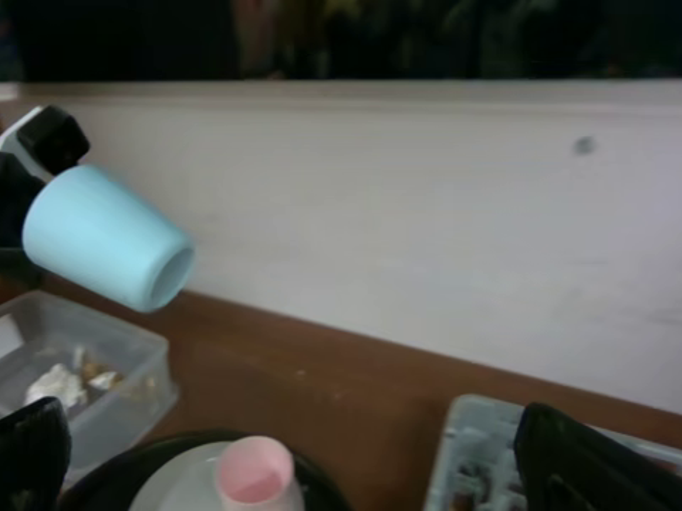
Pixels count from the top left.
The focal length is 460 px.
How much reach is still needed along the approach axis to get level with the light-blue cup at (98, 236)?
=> ~18.7 centimeters
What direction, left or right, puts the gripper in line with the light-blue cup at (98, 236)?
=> Left
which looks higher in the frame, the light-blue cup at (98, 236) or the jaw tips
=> The light-blue cup at (98, 236)
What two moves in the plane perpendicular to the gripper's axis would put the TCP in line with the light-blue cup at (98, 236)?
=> Left by 11.5 centimeters and down by 3.5 centimeters
